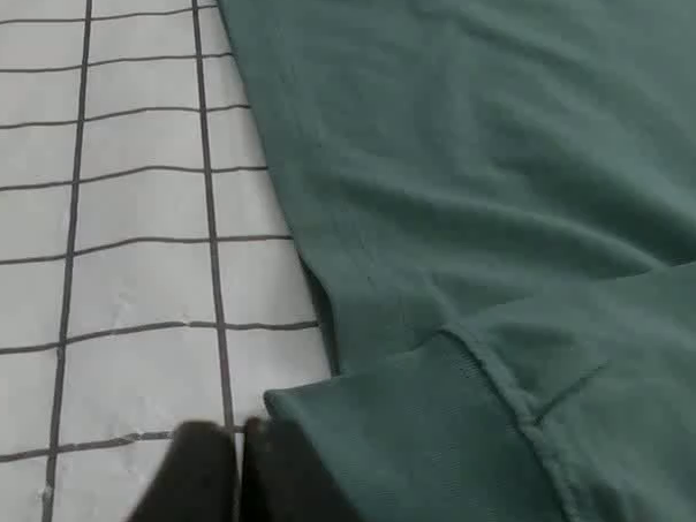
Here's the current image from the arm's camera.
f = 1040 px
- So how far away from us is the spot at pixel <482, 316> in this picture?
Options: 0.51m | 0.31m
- 0.31m
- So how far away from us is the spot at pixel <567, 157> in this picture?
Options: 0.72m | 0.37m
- 0.37m
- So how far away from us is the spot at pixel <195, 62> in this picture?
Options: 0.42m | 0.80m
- 0.42m
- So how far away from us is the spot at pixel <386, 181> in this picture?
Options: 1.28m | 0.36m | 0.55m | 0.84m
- 0.36m
